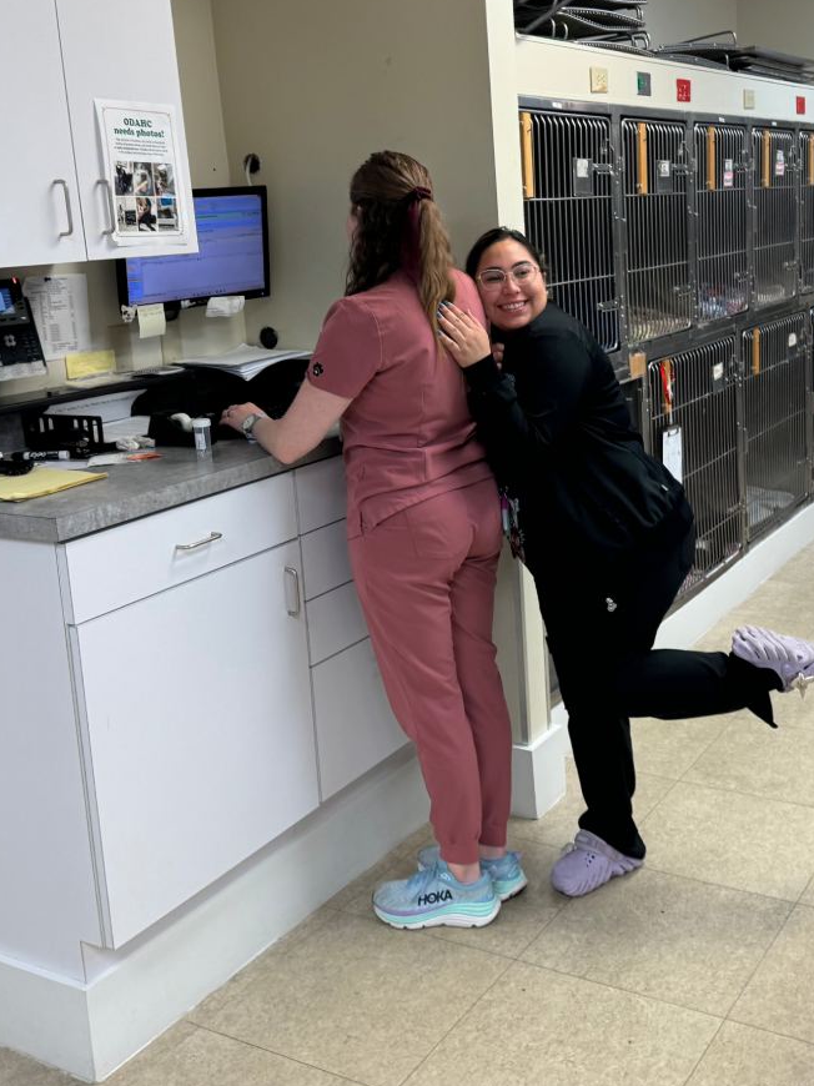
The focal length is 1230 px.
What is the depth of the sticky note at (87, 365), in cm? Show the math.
Edge pixels: (64, 368), (115, 361)
Physical size ~ 11.7 cm
Size in pixels = sqrt((115 - 64)**2 + (368 - 361)**2) = 51 px
Depth = focal length * physical size / size in pixels = 1230 * 11.7 / 51 = 282.2 cm
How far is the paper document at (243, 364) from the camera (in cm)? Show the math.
Edge pixels: (175, 364), (311, 353)
Physical size ~ 32.4 cm
Size in pixels = sqrt((311 - 175)**2 + (364 - 353)**2) = 136 px
Depth = focal length * physical size / size in pixels = 1230 * 32.4 / 136 = 293.0 cm
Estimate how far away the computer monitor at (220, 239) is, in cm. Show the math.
Edge pixels: (116, 264), (269, 264)
Physical size ~ 36.9 cm
Size in pixels = 269 - 116 = 153 px
Depth = focal length * physical size / size in pixels = 1230 * 36.9 / 153 = 296.6 cm
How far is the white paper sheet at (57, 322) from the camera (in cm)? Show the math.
Edge pixels: (58, 273), (58, 360)
Physical size ~ 19.1 cm
Size in pixels = 360 - 273 = 87 px
Depth = focal length * physical size / size in pixels = 1230 * 19.1 / 87 = 270.0 cm
